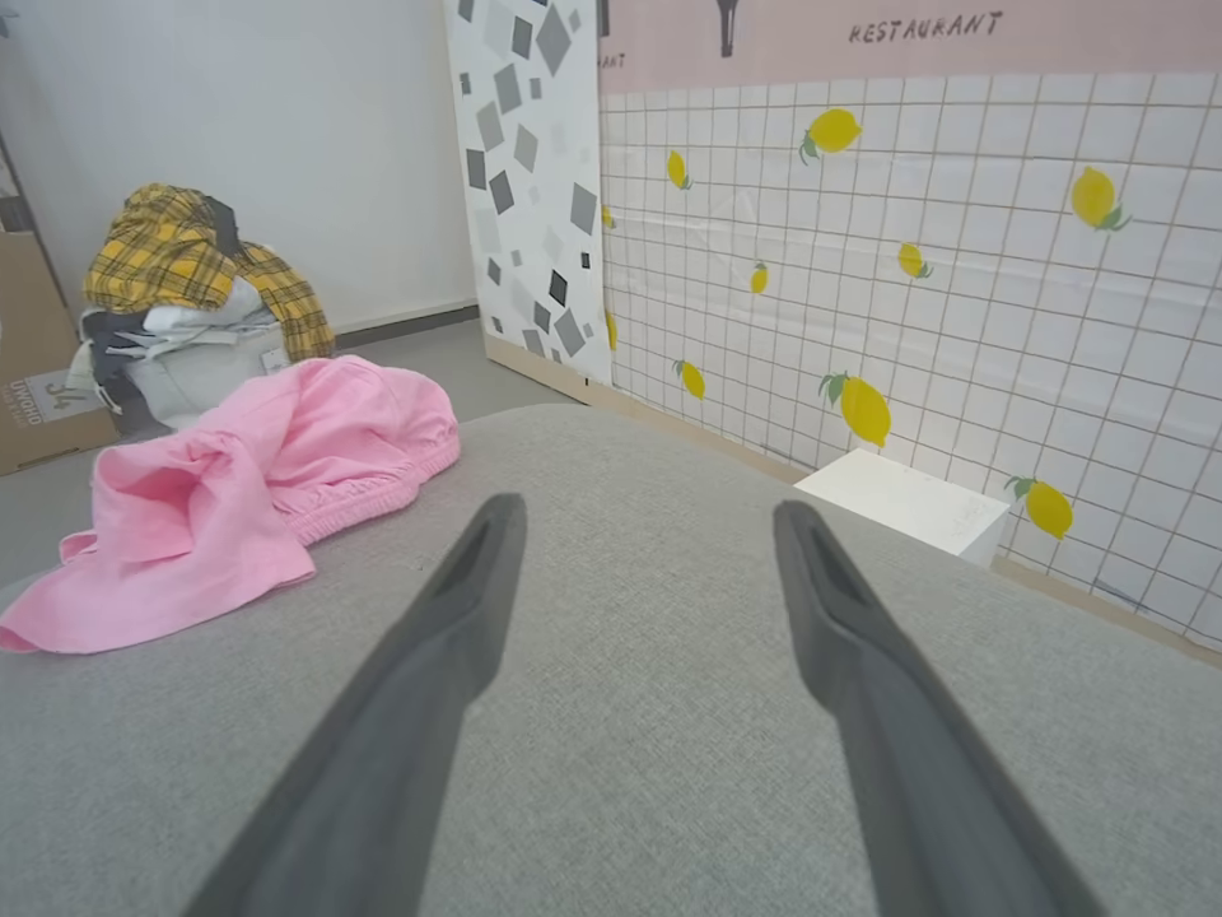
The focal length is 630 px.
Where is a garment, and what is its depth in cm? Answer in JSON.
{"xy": [246, 492], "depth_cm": 32.1}
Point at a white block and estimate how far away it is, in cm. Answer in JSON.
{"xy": [906, 504], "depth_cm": 78.0}
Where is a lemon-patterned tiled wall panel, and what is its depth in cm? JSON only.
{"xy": [1022, 319], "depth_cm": 69.0}
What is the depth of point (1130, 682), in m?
0.26
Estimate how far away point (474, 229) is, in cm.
149.1
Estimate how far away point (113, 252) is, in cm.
111.6
